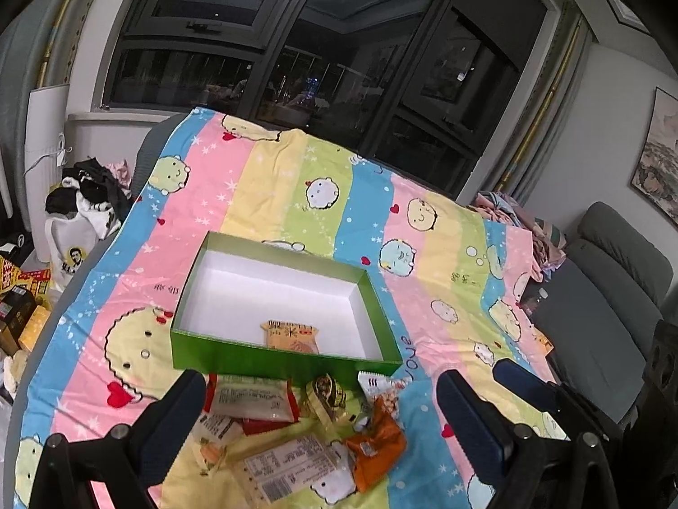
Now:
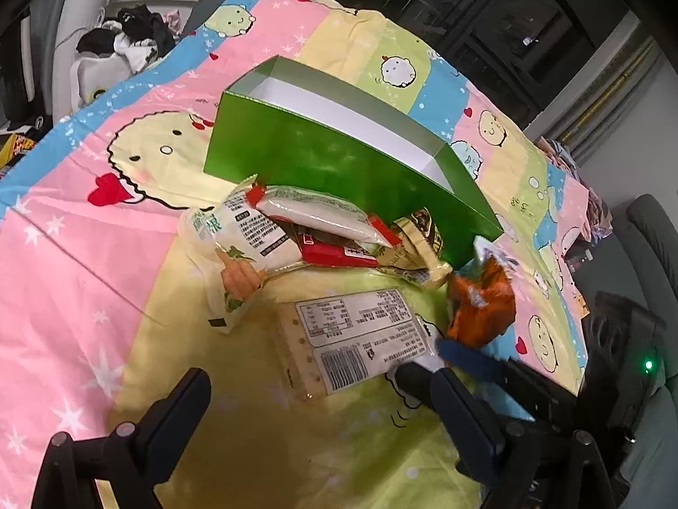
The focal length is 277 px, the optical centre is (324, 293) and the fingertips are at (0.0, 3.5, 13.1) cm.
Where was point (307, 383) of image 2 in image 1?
[256, 500]
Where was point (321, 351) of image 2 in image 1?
[262, 484]
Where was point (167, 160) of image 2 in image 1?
[148, 363]
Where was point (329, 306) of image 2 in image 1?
[264, 457]
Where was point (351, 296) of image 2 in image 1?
[279, 446]
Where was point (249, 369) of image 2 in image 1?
[225, 496]
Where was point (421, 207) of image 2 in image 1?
[324, 373]
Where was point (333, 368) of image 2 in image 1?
[270, 491]
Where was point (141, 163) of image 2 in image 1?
[132, 370]
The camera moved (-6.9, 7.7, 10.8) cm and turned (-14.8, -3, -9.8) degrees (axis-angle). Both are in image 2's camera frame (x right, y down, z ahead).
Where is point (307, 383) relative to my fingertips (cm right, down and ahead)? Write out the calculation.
Same point in image 1: (256, 500)
Lens distortion: too large to triangulate
Depth: about 13.1 cm
Right of the camera: about -0.9 cm
Down from the camera: about 4.4 cm
Offset = (right, down, depth) - fingertips = (-0.9, 4.4, 13.1) - (0.0, 3.5, 13.1) = (-0.9, 0.9, 0.0) cm
Would closing now pinch that exact spot? yes
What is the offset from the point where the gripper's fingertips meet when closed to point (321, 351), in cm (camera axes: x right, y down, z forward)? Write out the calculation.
Same point in image 1: (262, 484)
Lens distortion: too large to triangulate
Depth: about 14.2 cm
Right of the camera = (x - centre x) * depth / focal length = (321 - 324) * 14.2 / 277 = -0.2 cm
Down from the camera = (y - centre y) * depth / focal length = (351 - 293) * 14.2 / 277 = 3.0 cm
Offset = (right, down, depth) - fingertips = (-0.2, 3.0, 14.2) - (0.0, 3.5, 13.1) = (-0.2, -0.5, 1.1) cm
Would closing now pinch that exact spot? maybe
